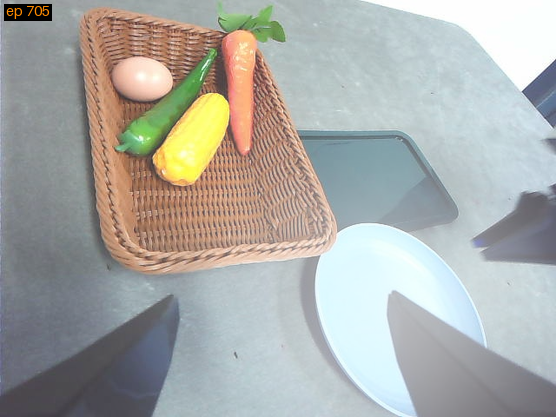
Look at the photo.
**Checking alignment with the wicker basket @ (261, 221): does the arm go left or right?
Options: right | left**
left

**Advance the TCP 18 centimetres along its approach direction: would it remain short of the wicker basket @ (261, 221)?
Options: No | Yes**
Yes

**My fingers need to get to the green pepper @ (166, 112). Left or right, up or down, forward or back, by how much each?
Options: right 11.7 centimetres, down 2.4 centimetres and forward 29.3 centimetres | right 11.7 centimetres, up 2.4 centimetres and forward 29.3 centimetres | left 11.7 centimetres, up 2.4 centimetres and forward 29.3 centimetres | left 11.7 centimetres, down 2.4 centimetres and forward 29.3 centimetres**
left 11.7 centimetres, up 2.4 centimetres and forward 29.3 centimetres

